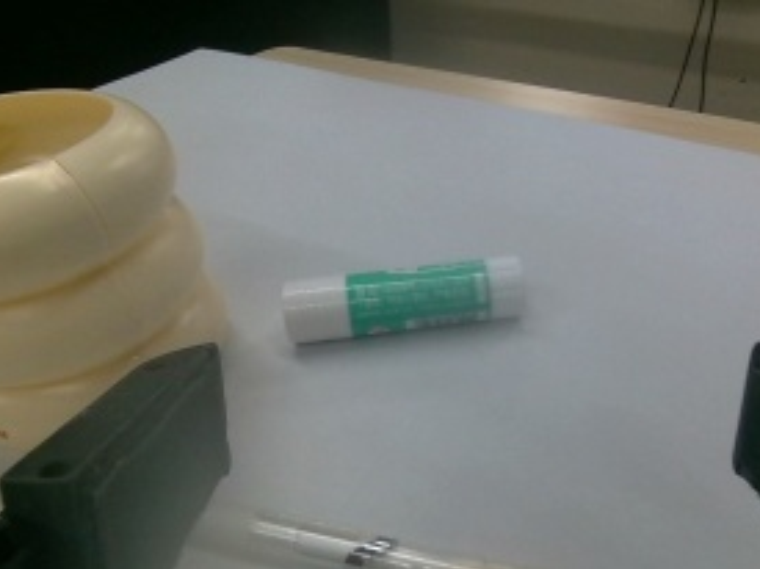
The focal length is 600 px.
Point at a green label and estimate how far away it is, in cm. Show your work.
Pixel: (435, 296)
Endpoints: (348, 306), (488, 288)
Apparent size = √((488 − 348)² + (306 − 288)²) = 141 px
Actual size ≈ 5.5 cm
Distance = focal length × actual size / apparent size = 600 × 5.5 / 141 = 23.4 cm
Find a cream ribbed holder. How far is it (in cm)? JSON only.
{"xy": [23, 249], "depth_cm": 16.0}
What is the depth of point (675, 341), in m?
0.23
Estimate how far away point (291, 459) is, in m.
0.20
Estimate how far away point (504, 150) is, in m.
0.37
